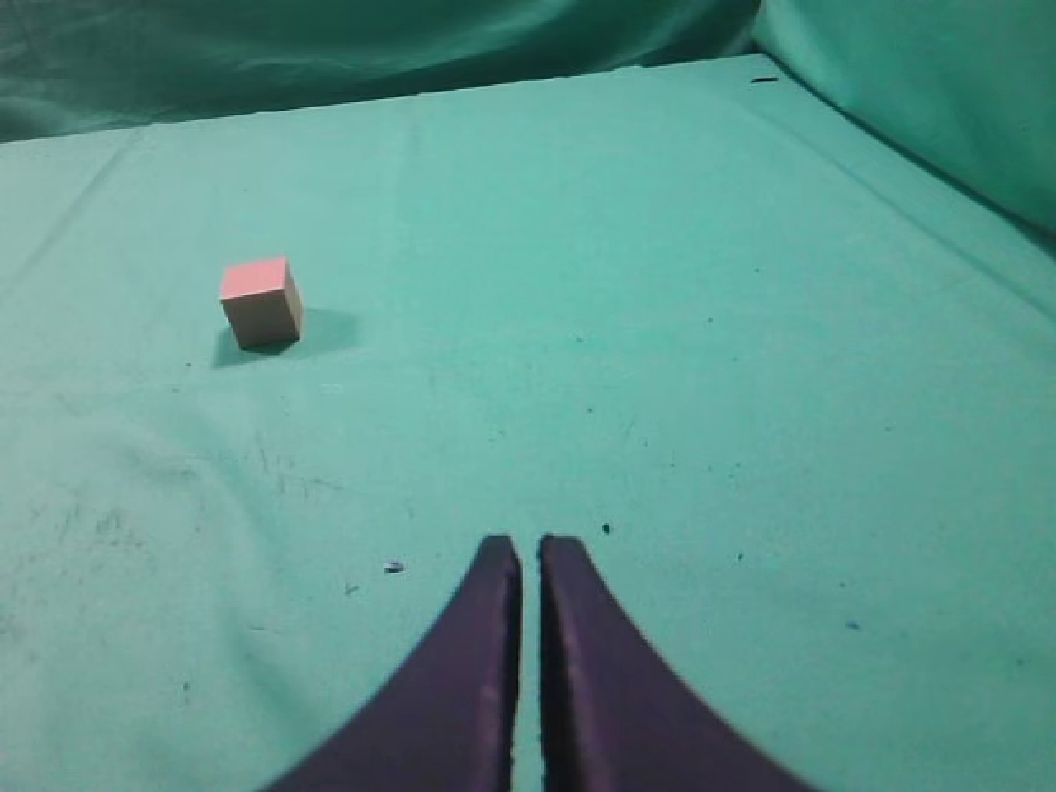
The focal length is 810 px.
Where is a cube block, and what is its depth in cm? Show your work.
Location: (263, 302)
Opposite edges: (253, 263), (269, 346)
Size in the image = √((269 − 253)² + (346 − 263)²) = 85 px
Actual size ≈ 3.8 cm
Depth = focal length × actual size ÷ size in the image = 810 × 3.8 ÷ 85 = 36.2 cm
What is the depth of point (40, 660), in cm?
26.3
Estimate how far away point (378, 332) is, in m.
0.375
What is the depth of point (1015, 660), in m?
0.234
